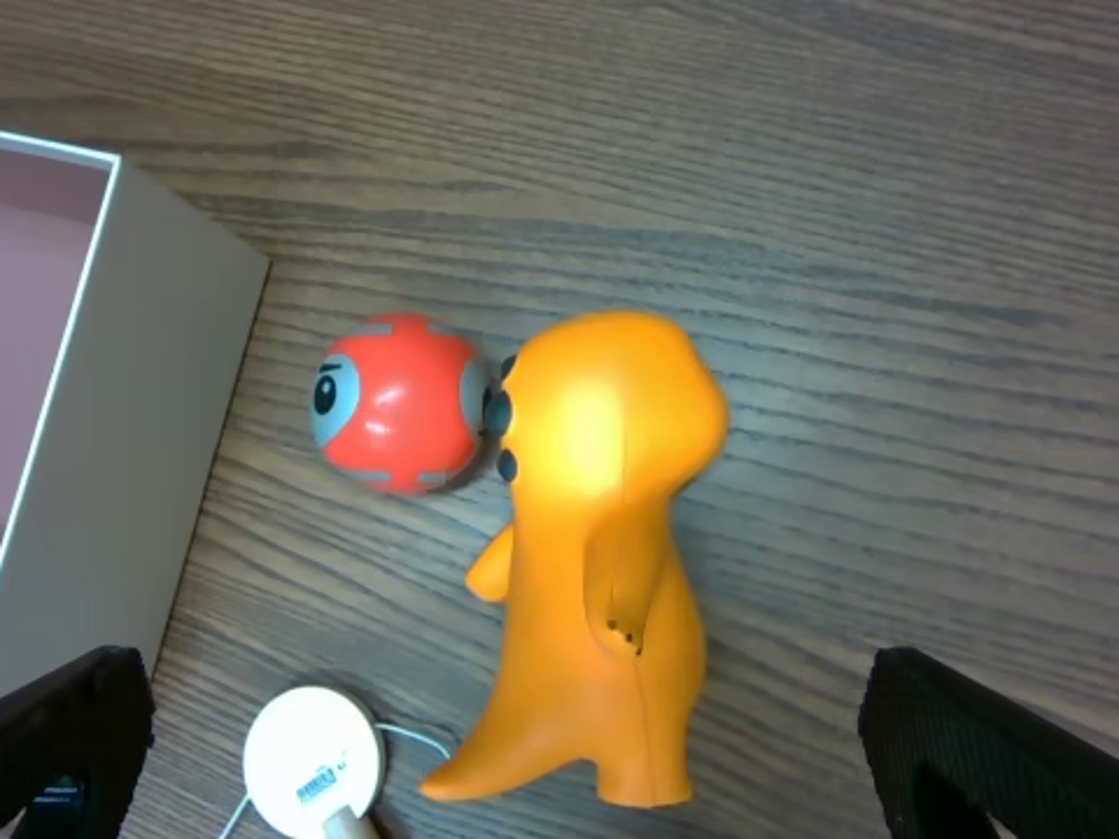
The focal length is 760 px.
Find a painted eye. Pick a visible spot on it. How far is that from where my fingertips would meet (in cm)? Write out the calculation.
Where the fingertips would meet: at (492, 693), depth: about 9.5 cm
Painted eye: at (329, 397), depth: about 23.0 cm
Forward = object depth - fingertip depth = 23.0 - 9.5 = 13.5 cm
Right of the fingertips: about -5.0 cm
Down from the fingertips: about -4.0 cm
Distance = sqrt(forward^2 + right^2 + down^2) = sqrt(13.5^2 + (-5.0)^2 + (-4.0)^2) = 14.9 cm
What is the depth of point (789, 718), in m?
0.246
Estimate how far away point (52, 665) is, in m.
0.230
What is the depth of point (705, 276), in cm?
26.9
